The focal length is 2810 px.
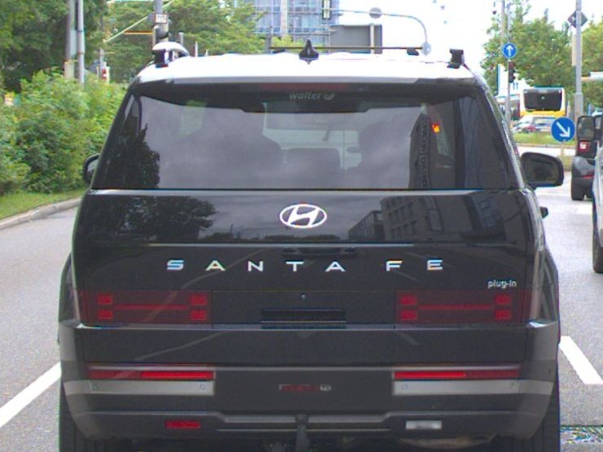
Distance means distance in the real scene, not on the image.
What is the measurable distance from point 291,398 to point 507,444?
76 centimetres

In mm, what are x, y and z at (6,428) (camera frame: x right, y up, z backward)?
(-1400, -955, -13445)

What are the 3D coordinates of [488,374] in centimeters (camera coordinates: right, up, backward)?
(63, -50, -955)

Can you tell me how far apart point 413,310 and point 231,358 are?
0.64 m

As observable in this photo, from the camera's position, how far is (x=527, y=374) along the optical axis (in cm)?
951

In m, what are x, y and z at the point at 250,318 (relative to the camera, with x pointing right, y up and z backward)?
(-0.17, -0.31, -9.57)

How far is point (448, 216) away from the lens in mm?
9561

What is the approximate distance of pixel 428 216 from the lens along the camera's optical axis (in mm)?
9546

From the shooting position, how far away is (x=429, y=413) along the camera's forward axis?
9584 millimetres

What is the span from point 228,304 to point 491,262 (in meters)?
0.91

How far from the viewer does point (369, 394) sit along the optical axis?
31.5 feet

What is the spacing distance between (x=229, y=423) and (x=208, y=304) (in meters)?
0.41

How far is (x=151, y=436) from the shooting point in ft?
31.4

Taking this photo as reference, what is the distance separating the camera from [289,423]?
9618 millimetres

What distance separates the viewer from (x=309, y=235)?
9447 millimetres

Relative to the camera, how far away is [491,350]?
31.3 feet
